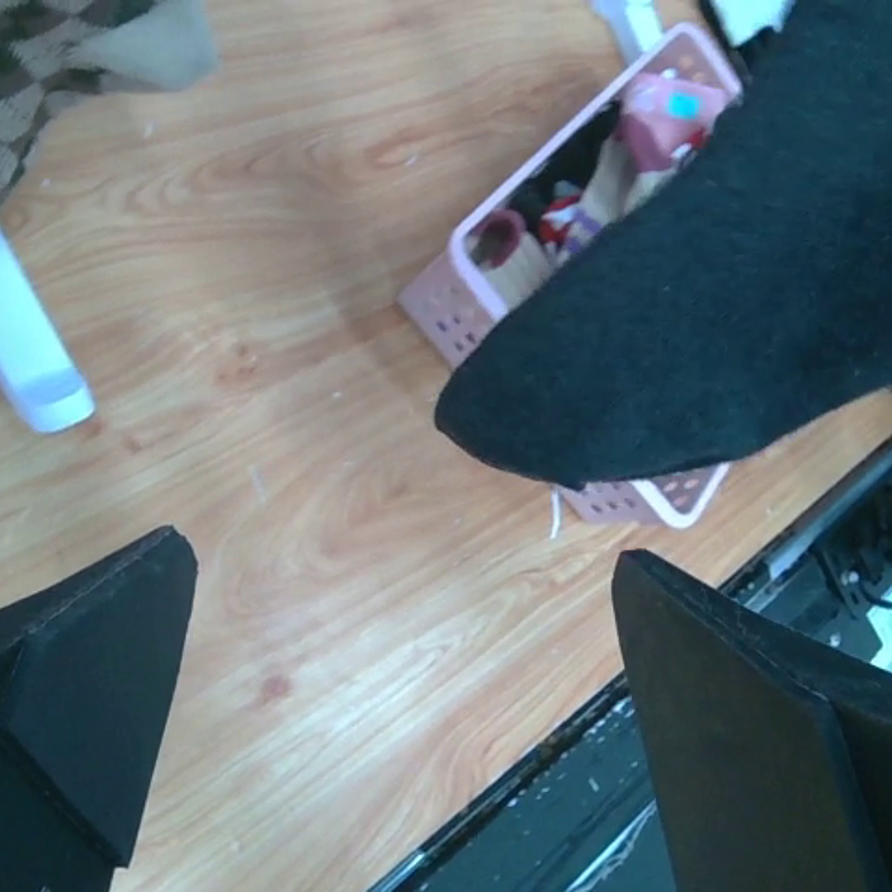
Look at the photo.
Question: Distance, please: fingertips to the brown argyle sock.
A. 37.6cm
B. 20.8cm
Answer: B

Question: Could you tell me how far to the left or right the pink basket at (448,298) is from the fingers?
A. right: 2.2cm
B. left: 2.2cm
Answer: A

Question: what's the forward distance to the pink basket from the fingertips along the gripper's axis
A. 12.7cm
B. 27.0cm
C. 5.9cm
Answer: B

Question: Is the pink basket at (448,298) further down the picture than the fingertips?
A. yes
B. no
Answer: B

